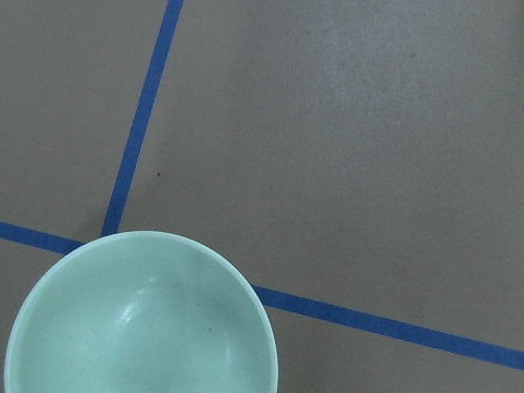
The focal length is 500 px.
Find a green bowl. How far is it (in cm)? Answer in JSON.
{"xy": [142, 352], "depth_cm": 29.0}
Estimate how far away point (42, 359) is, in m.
0.263
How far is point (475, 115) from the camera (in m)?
0.302
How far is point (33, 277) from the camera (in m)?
0.310
